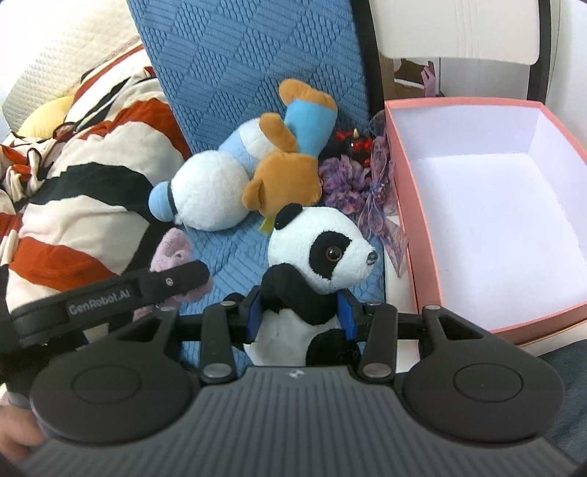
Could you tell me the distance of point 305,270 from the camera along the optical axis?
11.6 cm

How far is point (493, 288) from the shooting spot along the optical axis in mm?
270

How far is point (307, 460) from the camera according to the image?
3.3 cm

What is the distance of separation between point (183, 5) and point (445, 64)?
0.925m

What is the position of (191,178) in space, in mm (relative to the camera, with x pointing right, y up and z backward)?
(-151, 69, -366)

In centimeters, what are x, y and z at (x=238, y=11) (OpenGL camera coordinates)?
(-8.4, 30.7, -29.4)

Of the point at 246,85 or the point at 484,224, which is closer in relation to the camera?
the point at 484,224

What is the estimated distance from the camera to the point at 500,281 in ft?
0.887

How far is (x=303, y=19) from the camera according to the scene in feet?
0.967

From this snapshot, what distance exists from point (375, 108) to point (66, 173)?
60.8 centimetres

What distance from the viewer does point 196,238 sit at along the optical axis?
1.394ft

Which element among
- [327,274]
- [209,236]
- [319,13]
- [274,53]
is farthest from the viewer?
[209,236]

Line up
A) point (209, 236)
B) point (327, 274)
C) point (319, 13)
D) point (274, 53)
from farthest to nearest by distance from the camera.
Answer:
point (209, 236)
point (274, 53)
point (319, 13)
point (327, 274)

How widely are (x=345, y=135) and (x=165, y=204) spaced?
285 mm

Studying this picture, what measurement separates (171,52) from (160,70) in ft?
0.135

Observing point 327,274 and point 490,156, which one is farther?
point 490,156

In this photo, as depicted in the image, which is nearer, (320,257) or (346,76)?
(320,257)

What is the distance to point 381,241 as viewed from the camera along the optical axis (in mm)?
349

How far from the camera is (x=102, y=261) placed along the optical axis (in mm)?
327

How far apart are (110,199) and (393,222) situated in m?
0.425

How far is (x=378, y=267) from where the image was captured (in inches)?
12.76

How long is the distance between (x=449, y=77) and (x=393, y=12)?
760mm

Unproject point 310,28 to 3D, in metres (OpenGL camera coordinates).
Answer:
(0.018, 0.273, -0.303)
